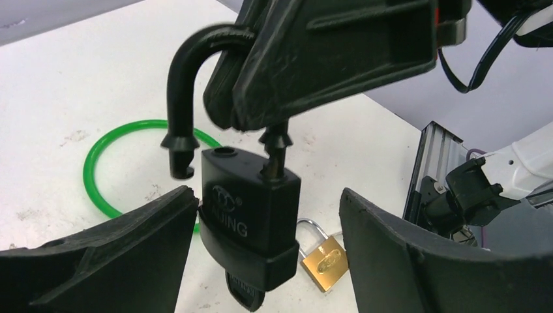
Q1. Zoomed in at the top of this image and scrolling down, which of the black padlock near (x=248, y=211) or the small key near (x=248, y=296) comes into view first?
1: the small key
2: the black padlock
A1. 2: the black padlock

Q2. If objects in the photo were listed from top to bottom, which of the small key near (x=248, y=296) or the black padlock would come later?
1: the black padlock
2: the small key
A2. 2: the small key

